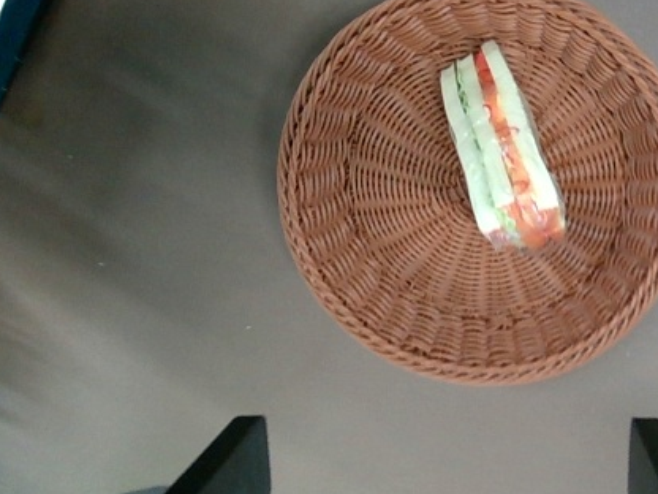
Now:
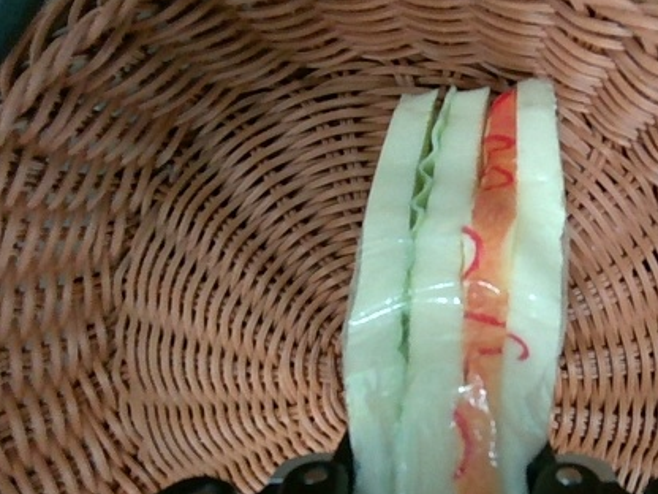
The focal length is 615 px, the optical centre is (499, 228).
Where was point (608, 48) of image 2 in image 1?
[511, 10]
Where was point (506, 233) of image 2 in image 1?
[497, 98]
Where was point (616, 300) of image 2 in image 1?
[562, 113]
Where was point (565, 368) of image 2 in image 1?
[552, 152]
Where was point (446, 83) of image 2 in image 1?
[455, 50]
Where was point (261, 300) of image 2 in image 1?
[412, 176]
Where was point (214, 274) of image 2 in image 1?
[388, 172]
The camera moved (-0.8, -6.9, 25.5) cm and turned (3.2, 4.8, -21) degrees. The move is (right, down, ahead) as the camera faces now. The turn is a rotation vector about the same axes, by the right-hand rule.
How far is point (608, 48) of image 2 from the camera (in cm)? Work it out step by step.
Match in image 1: (511, 10)
Lens distortion: small
Corrected for the turn = (511, 10) rotated by (-3.2, -4.8, 21) degrees = (530, 57)
Parallax in x = 530 − 608 = -78 px
Pixels from centre = 530 − 499 = 31 px
Depth = (focal length × move right − pixels from centre × move ahead) ÷ parallax = (615 × (-0.8) − 31 × 25.5) ÷ (-78) = (-492 − 790.5) ÷ (-78) = -1282.5 ÷ (-78) = 16.4 cm
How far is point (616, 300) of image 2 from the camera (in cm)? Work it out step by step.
Match in image 1: (562, 113)
Lens distortion: small
Corrected for the turn = (562, 113) rotated by (-3.2, -4.8, 21) degrees = (541, 169)
Parallax in y = 169 − 300 = -131 px
Pixels from centre = 169 − 228 = -59 px
Depth = (focal length × move down − pixels from centre × move ahead) ÷ parallax = (615 × (-6.9) − (-59) × 25.5) ÷ (-131) = (-4243.5 − (-1504.5)) ÷ (-131) = -2739 ÷ (-131) = 20.9 cm
